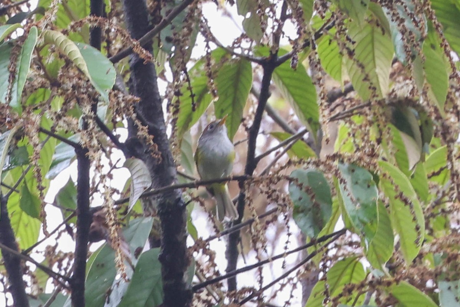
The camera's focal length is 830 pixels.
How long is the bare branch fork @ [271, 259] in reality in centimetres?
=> 17.1 centimeters
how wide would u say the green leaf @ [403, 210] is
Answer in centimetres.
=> 3.5 centimeters
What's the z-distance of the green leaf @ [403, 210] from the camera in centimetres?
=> 92.8 centimeters
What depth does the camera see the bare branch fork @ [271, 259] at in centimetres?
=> 86.5 centimeters
